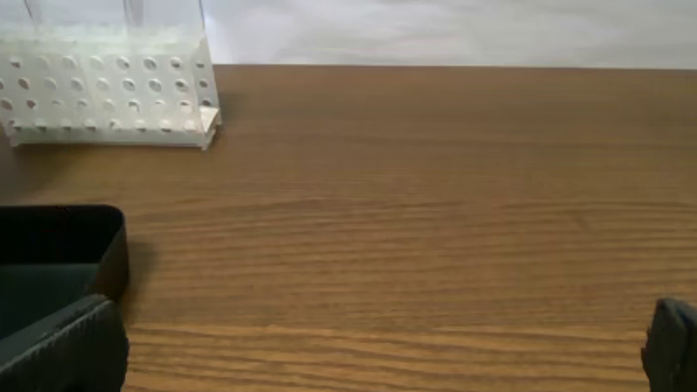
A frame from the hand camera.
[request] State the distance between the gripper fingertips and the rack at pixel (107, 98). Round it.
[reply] 17 in
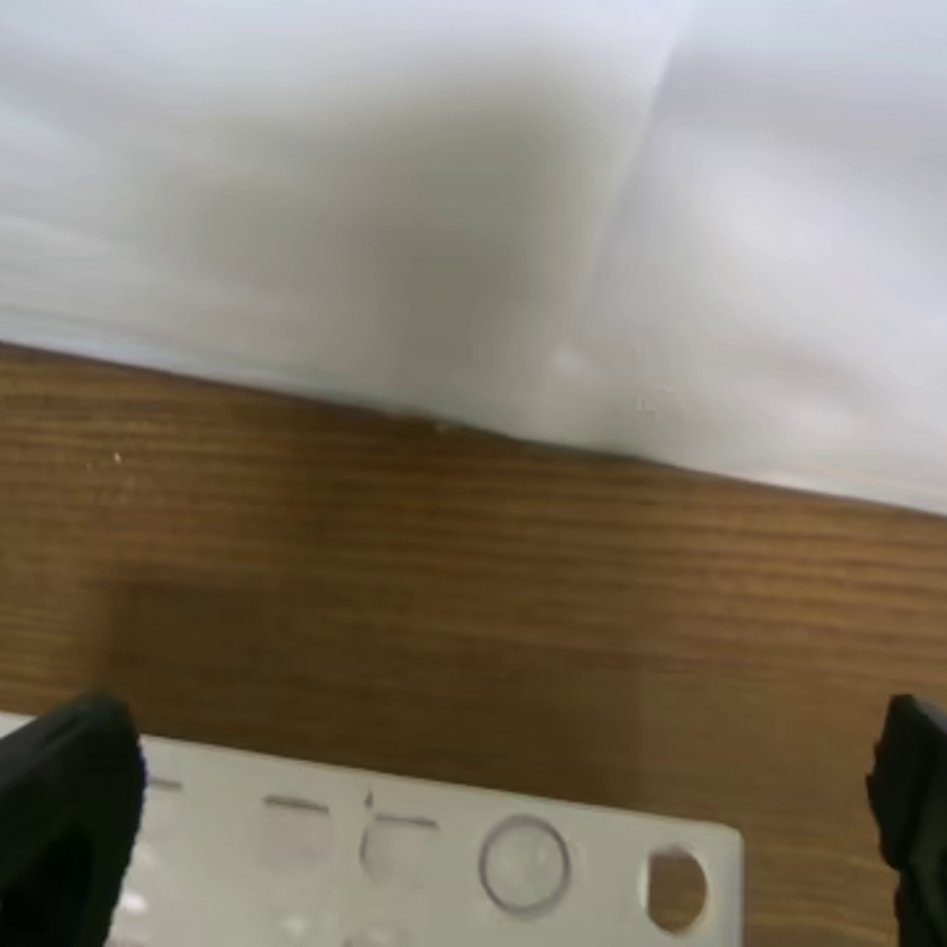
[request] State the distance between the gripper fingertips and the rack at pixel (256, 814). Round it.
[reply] 4 in
